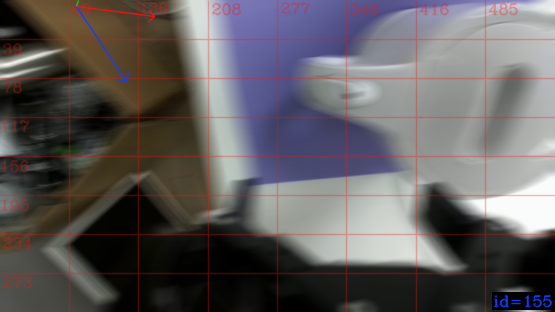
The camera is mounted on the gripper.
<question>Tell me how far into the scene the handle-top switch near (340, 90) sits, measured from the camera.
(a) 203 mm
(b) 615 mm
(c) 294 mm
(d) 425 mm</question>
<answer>(a)</answer>
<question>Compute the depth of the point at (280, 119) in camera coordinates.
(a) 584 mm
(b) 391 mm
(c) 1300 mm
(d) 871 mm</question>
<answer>(b)</answer>
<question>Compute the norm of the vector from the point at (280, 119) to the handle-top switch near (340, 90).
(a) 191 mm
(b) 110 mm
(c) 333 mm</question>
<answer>(a)</answer>
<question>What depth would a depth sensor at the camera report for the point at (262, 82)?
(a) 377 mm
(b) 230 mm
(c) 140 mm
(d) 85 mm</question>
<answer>(a)</answer>
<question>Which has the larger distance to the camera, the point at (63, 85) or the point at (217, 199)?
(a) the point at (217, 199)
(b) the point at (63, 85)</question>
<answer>(a)</answer>
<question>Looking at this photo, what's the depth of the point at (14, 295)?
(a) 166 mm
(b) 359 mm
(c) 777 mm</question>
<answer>(c)</answer>
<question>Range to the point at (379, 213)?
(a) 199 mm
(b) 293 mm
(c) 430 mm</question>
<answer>(c)</answer>
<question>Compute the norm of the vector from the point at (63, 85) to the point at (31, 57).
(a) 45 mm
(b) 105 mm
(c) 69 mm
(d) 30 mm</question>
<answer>(b)</answer>
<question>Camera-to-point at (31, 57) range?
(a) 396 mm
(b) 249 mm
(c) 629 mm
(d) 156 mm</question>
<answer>(c)</answer>
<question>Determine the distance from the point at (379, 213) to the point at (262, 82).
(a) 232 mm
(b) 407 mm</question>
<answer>(a)</answer>
